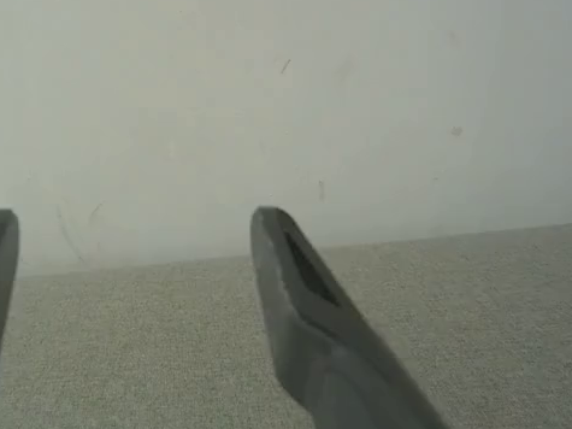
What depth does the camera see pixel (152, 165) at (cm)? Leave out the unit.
54.8

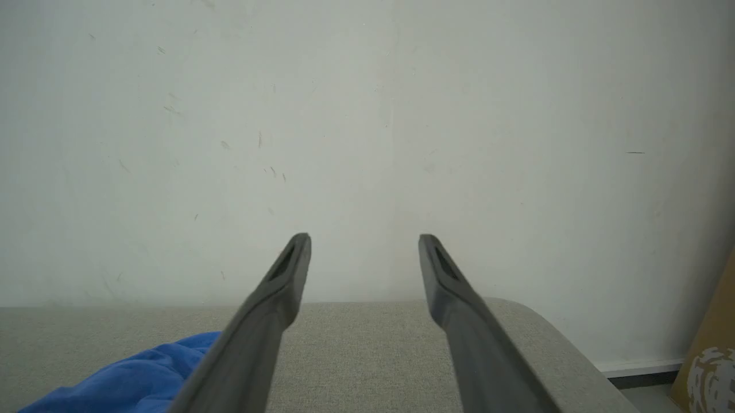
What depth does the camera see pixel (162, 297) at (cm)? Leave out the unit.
58.6

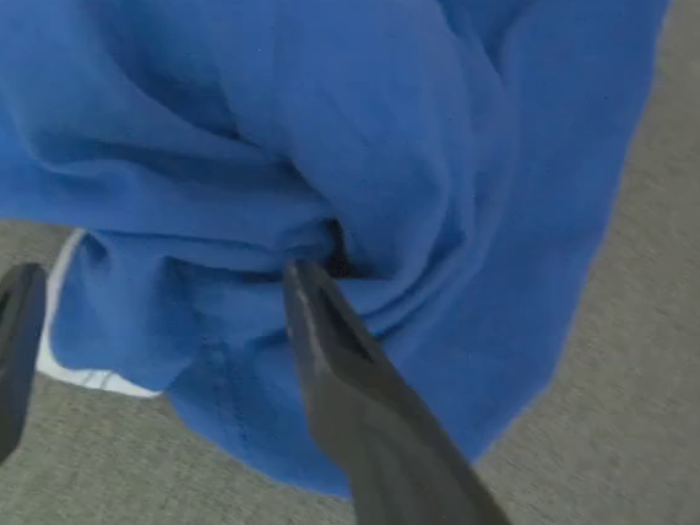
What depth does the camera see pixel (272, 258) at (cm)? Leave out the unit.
11.9

